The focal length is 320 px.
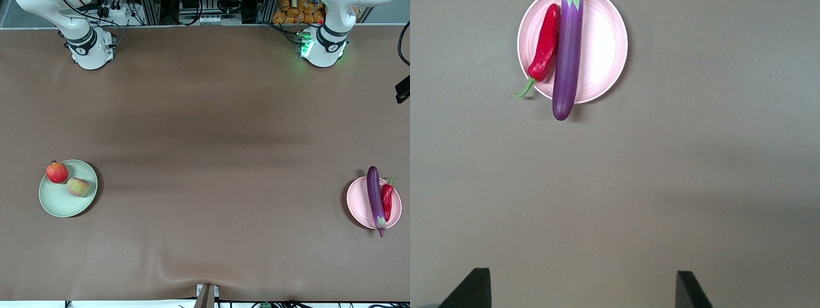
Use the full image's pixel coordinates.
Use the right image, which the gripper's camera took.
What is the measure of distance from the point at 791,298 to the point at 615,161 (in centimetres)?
45.4

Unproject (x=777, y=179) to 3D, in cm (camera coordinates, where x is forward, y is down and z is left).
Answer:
(60.0, 4.9, -30.5)

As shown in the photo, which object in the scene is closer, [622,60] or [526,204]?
[622,60]

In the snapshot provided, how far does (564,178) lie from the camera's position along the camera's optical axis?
0.628 metres

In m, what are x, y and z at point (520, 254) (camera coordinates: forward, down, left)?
(0.663, 0.217, 0.205)

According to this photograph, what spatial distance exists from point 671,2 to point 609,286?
0.565 m

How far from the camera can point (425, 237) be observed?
2.205ft

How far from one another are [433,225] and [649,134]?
50.5cm

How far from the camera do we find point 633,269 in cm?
65.0

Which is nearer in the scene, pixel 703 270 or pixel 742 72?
pixel 742 72

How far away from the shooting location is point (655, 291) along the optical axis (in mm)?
654

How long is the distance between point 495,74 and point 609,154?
10.51 inches

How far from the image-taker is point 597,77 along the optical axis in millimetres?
585

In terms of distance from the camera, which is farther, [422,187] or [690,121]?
[422,187]

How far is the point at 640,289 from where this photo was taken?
0.656 m

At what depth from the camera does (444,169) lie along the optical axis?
0.643 meters

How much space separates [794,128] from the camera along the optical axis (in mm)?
583
